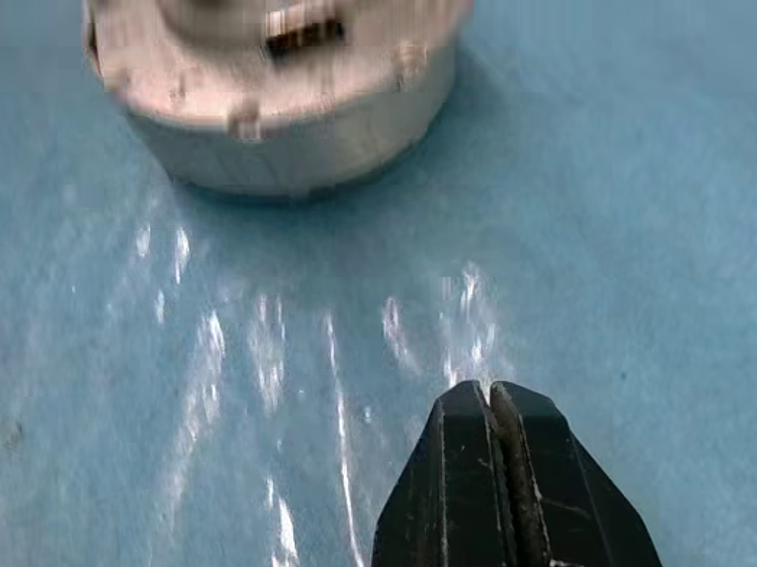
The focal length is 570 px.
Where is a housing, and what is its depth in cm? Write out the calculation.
Location: (278, 101)
Opposite edges: (114, 98), (445, 98)
Size in pixels = 445 - 114 = 331 px
Physical size ~ 8.0 cm
Depth = focal length * physical size / size in pixels = 570 * 8.0 / 331 = 13.8 cm
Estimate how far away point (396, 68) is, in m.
0.128
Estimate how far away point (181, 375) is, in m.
0.132
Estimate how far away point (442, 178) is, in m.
0.152
